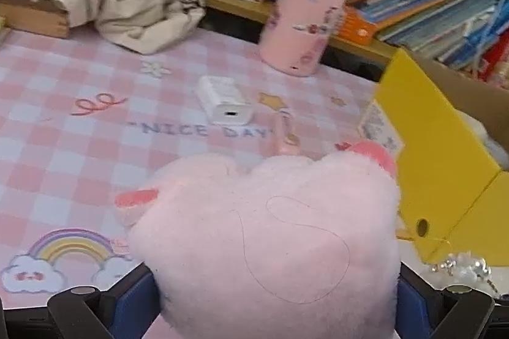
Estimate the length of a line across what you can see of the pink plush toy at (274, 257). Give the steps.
Physical size ≈ 7.5 cm
Edges: (137, 259), (399, 257)
Apparent size = √((399 − 137)² + (259 − 257)²) = 262 px
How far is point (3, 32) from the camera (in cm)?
43.5
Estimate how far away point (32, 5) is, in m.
0.431
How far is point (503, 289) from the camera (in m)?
0.417
